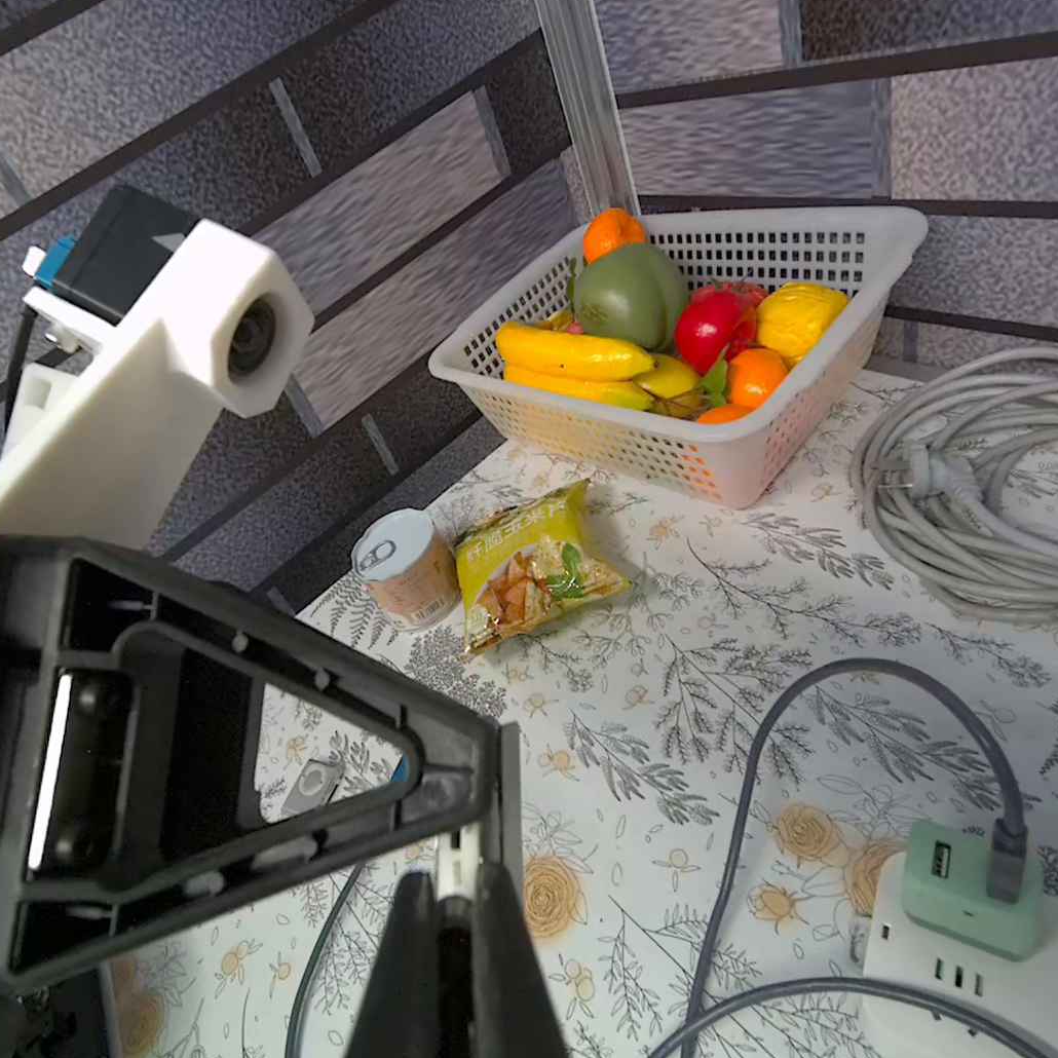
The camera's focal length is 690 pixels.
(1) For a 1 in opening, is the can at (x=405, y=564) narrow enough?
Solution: No
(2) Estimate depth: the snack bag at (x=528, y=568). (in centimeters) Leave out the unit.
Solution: 50.8
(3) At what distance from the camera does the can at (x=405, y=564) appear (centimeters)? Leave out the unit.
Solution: 53.9
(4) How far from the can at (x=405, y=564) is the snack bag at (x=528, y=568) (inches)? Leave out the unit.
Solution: 3.8
